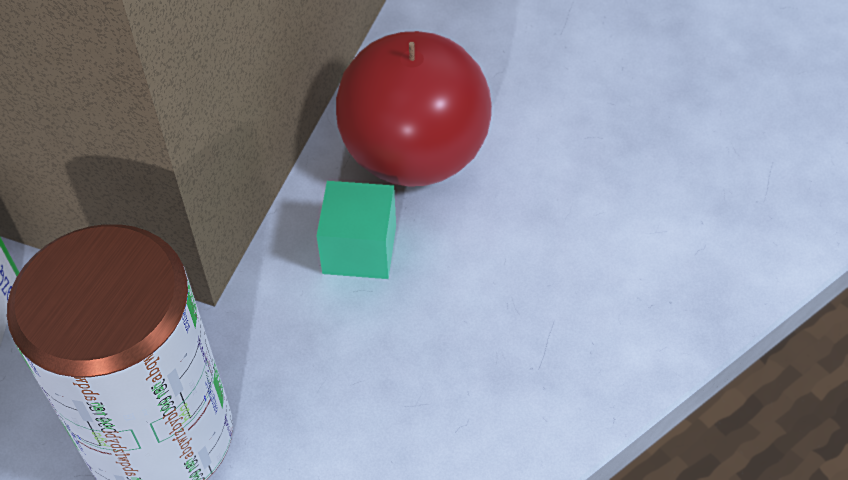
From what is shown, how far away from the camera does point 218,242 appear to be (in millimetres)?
554

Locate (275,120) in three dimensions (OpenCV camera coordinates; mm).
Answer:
(-72, -58, 578)

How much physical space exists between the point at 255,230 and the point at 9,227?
12.1 centimetres

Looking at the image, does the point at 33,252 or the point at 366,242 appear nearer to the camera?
the point at 366,242

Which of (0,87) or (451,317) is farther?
(451,317)

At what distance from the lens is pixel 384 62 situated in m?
0.567

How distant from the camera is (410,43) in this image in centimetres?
55.8

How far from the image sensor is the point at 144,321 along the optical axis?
0.426 m

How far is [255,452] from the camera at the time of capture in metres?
0.529

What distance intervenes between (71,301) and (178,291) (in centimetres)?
3.8

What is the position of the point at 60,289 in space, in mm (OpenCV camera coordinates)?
(-133, 18, 434)

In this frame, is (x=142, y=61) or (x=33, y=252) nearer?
(x=142, y=61)

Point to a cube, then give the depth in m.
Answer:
[357, 229], 0.557 m

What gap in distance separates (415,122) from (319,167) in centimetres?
8.2

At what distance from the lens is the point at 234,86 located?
1.705ft

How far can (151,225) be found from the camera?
53.0 centimetres

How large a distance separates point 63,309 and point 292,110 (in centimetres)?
20.0

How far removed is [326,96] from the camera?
0.639m
